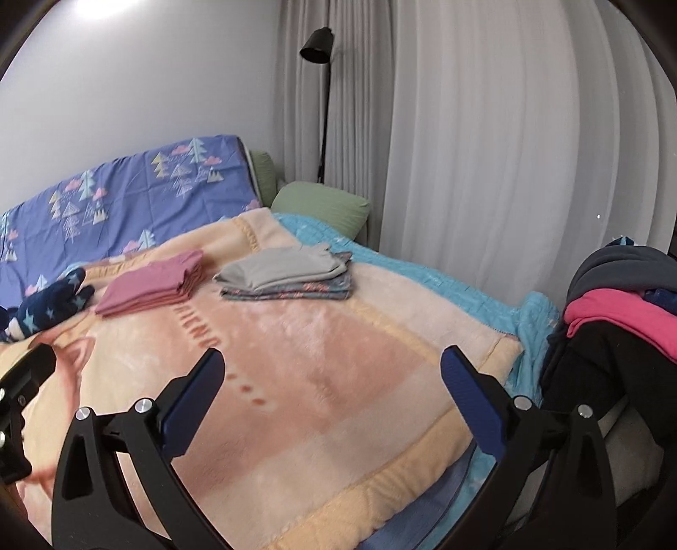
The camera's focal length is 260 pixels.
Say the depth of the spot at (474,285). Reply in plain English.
The spot at (474,285) is at a depth of 80.7 centimeters.
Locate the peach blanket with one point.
(339,381)
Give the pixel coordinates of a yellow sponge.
There isn't a yellow sponge in this view.
